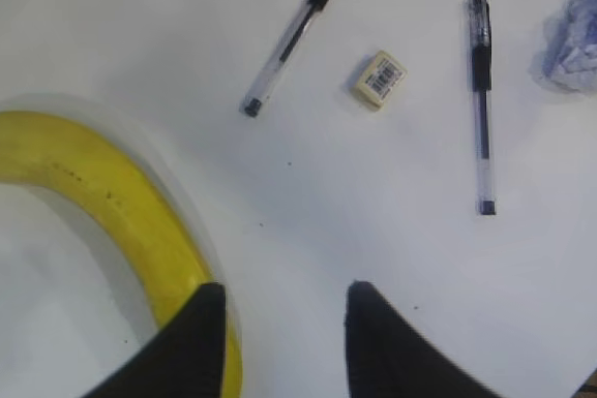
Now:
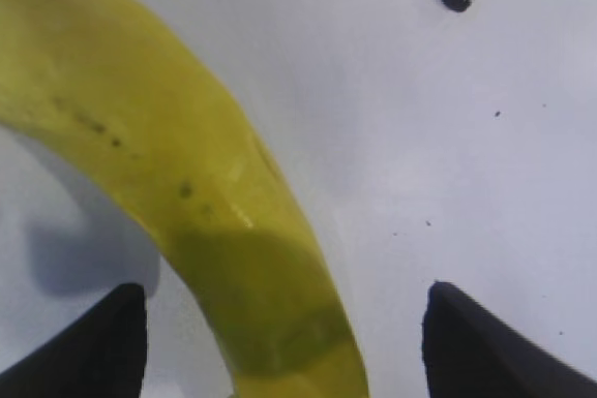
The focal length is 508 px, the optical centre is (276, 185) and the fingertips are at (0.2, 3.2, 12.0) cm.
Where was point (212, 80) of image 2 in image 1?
[120, 153]
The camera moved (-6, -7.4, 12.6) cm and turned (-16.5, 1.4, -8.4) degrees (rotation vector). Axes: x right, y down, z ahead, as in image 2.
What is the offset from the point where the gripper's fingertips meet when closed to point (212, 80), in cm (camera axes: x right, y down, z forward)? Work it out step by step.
Same point in image 1: (120, 153)
Lens distortion: small
Without the rotation = (120, 153) rotated by (16.5, -1.4, 8.4) degrees = (113, -27)
Parallax in y = -27 − 80 = -107 px
Pixels from centre = -27 − 185 = -212 px
Depth = (focal length × move down − pixels from centre × move ahead) / parallax = (508 × (-7.4) − (-212) × 12.6) / (-107) = (-3759.2 − (-2671.2)) / (-107) = -1088 / (-107) = 10.2 cm
Right of the camera = (x − centre x) × depth / focal length = (212 − 276) × 10.2 / 508 = -1.3 cm
Down from the camera = (y − centre y) × depth / focal length = (80 − 185) × 10.2 / 508 = -2.1 cm
From the fingertips = (right, down, depth) − fingertips = (-1.3, -2.1, 10.2) − (0.2, 3.2, 12.0) = (-1.5, -5.3, -1.8) cm
Between the fingers? no
